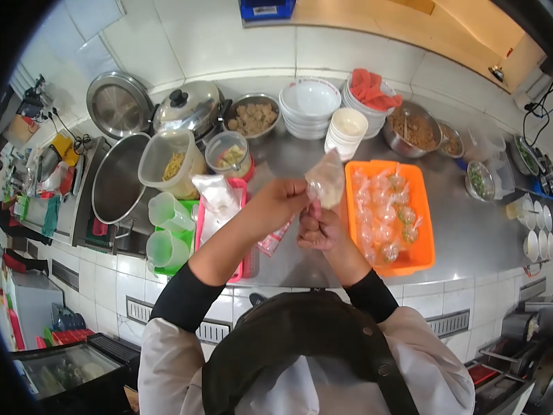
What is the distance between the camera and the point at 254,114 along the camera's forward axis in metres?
0.673

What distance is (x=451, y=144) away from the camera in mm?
592

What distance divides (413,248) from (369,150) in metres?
0.368

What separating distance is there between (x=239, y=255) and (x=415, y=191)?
531mm

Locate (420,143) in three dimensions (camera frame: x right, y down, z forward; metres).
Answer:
(0.460, -0.220, 0.555)

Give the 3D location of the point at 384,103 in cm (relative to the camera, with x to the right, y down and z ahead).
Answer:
(27.9, -28.5, 46.7)

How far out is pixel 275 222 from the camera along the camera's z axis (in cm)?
24.6

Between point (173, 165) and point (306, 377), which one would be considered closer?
point (306, 377)

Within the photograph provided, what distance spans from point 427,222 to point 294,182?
0.444 m

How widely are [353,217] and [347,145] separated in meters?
0.193

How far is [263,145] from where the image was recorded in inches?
27.08

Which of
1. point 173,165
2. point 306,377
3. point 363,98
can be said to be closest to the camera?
point 306,377

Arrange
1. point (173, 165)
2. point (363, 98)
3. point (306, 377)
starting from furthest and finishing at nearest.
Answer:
point (173, 165), point (363, 98), point (306, 377)

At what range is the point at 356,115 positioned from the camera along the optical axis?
49.2cm

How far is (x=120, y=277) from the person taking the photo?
1.590m

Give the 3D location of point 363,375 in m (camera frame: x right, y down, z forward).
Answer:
(0.086, 0.179, 0.159)

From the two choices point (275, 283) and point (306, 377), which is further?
point (275, 283)

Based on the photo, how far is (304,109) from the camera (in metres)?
0.596

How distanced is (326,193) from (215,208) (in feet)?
1.310

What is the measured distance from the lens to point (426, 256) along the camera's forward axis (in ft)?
1.518

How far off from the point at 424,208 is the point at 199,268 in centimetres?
56.9

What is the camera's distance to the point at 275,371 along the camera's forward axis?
0.185 metres
